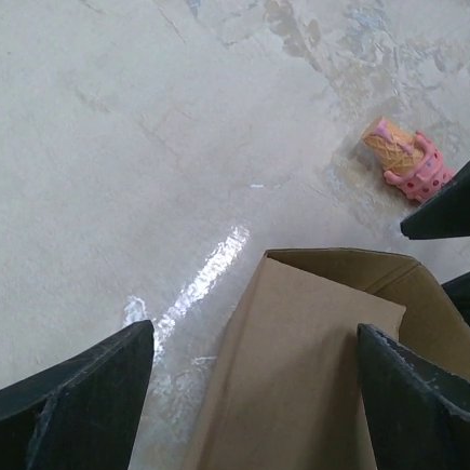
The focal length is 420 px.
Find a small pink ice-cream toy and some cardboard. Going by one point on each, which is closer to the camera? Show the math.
Small pink ice-cream toy: at (411, 159), depth: about 28.3 cm
Cardboard: at (281, 443), depth: about 13.5 cm
Comparison: 13.5 < 28.3
Closer: cardboard
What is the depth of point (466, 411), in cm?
7.4
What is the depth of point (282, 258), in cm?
16.7
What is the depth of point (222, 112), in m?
0.29
